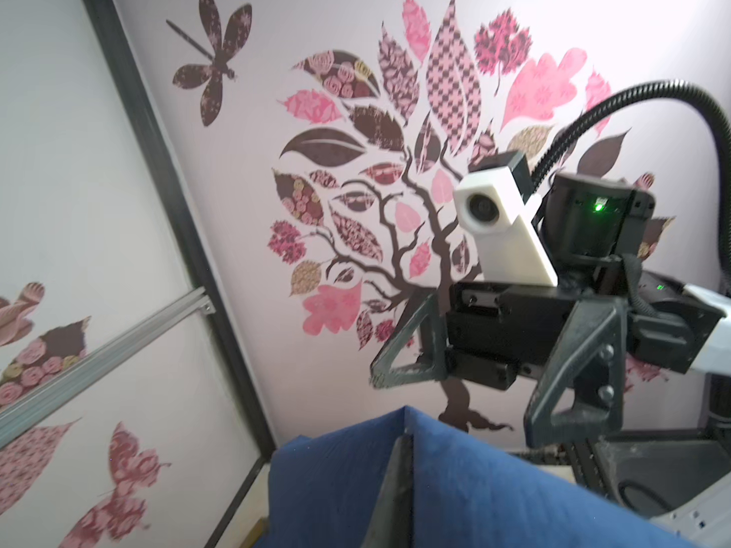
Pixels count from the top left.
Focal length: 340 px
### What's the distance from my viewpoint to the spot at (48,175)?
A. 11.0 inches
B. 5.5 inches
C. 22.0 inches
C

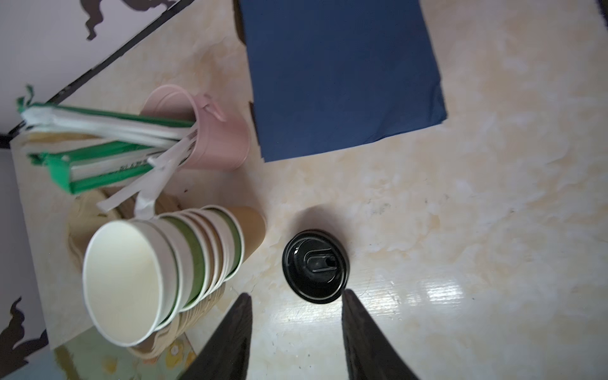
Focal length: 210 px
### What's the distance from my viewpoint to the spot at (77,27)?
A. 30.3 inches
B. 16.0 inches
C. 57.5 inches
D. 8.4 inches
B

